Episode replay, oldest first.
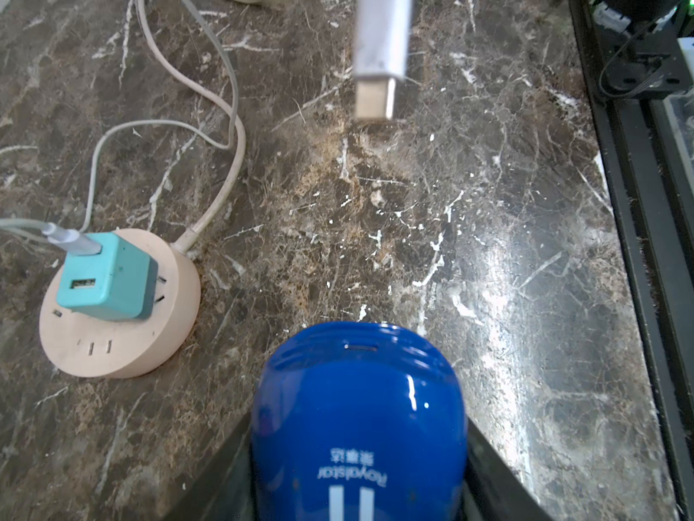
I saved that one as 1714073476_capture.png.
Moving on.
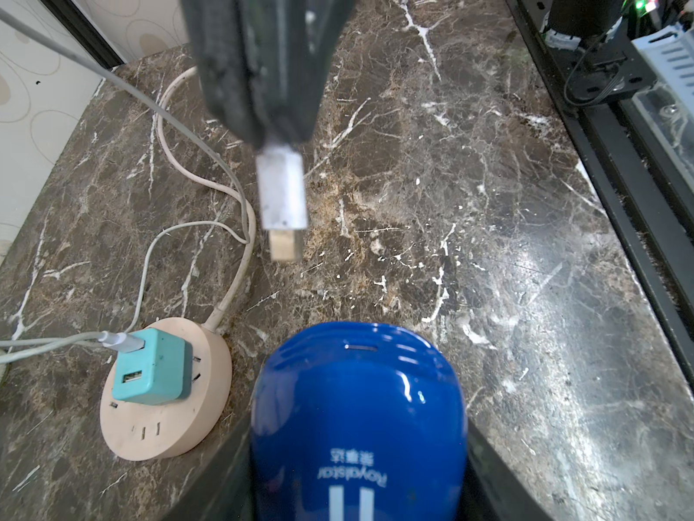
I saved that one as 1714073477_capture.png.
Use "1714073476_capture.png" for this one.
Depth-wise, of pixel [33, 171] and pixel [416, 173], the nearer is pixel [416, 173].
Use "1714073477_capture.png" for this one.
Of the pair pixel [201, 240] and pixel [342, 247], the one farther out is pixel [201, 240].
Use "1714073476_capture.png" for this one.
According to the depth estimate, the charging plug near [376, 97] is 28.8 cm from the camera.
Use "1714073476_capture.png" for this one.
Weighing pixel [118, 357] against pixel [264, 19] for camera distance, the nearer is pixel [118, 357].
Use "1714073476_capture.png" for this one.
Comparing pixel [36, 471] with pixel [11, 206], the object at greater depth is pixel [11, 206].
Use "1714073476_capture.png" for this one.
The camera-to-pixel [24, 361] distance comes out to 23.3 cm.
